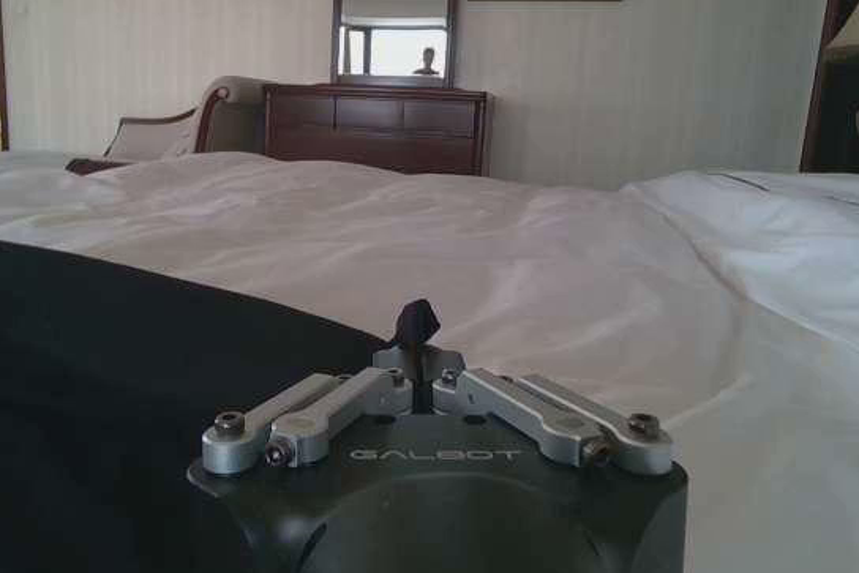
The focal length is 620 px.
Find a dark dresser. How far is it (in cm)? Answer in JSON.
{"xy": [393, 128], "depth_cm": 305.0}
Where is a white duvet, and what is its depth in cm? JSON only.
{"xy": [723, 305], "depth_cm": 57.8}
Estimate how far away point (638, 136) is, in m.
3.23
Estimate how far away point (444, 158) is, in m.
3.02
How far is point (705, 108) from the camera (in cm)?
312.8
